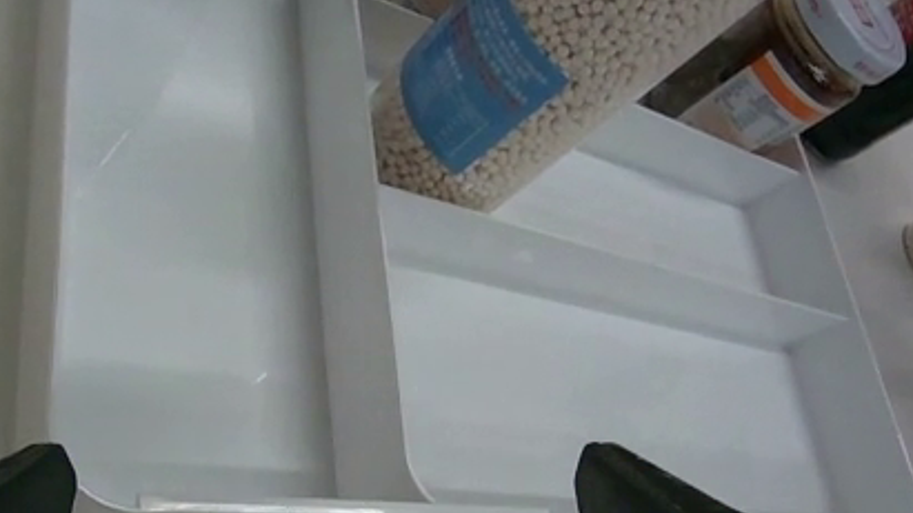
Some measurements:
Along the approach axis only, how far from the fingertips to the white tray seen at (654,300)? Report lengths in cm. Digits only. 16.4
In order to align with the white tray, should the arm translate left or right? right
